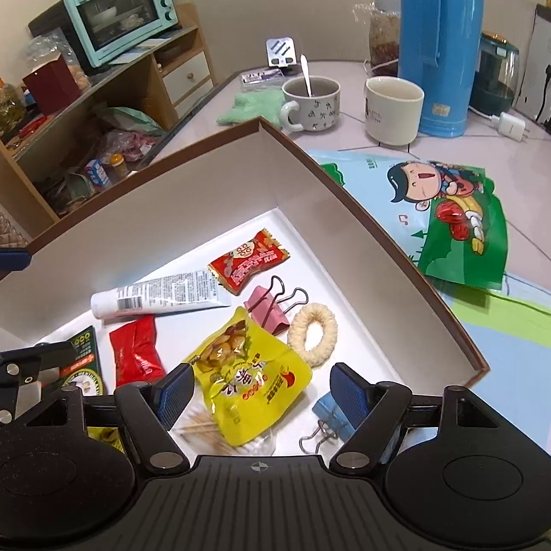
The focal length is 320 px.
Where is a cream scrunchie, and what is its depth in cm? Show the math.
Position in the image: (310, 313)
Endpoints: (294, 316), (333, 349)
Span in the image = √((333 - 294)² + (349 - 316)²) = 51 px
Real span ≈ 4.1 cm
Distance from the camera = focal length × real span / span in the image = 320 × 4.1 / 51 = 25.7 cm
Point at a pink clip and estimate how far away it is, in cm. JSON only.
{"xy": [263, 307], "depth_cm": 26.8}
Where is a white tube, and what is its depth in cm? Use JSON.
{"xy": [196, 290], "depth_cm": 29.5}
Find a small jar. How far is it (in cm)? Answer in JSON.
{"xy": [116, 159], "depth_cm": 91.3}
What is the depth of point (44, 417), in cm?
6.9
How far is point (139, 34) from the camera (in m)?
0.768
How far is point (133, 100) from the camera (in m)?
0.962
